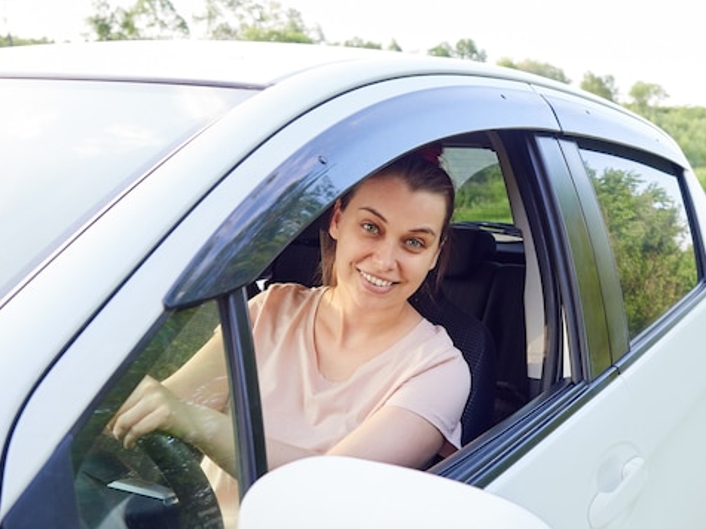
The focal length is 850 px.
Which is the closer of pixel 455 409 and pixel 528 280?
pixel 455 409

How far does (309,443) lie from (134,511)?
693 mm

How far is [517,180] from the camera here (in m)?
1.86

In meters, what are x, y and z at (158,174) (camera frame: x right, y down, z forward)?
(-0.24, -0.11, 1.05)

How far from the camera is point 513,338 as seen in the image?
2.27 meters

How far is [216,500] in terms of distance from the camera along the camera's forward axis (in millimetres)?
1073

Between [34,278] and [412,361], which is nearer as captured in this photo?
[34,278]

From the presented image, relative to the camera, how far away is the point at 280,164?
111cm

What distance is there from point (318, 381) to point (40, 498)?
39.4 inches

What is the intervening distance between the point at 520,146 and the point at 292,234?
793 mm

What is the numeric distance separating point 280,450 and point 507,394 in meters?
0.81

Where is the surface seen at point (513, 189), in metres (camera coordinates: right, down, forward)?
(0.40, -0.19, 2.14)

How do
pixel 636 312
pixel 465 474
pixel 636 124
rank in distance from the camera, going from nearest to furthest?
pixel 465 474 < pixel 636 312 < pixel 636 124

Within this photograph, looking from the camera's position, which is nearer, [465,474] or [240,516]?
[240,516]

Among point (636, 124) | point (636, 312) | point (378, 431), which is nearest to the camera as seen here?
point (378, 431)

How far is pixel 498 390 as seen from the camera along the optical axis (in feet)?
6.88

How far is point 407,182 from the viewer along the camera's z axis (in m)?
1.80

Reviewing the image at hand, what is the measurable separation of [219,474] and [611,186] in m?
1.25

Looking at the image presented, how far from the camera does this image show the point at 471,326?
202 cm

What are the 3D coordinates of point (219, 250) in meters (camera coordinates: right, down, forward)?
(-0.15, -0.02, 1.00)

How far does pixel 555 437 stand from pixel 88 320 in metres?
0.87

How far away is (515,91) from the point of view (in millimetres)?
1708

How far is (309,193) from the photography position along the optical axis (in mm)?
1133
